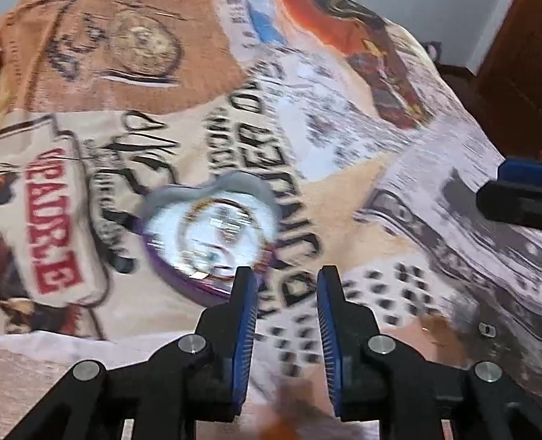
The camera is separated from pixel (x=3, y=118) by 33.4 centimetres.
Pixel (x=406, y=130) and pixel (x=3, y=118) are 50.5 centimetres apart.
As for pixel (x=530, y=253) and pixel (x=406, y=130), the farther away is pixel (x=406, y=130).
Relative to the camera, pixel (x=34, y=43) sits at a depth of 35.4 centimetres.
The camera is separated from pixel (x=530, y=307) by 21.9 centimetres.
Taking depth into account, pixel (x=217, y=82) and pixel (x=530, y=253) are 45.6 centimetres apart.
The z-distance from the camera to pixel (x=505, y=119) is 166.9 centimetres.
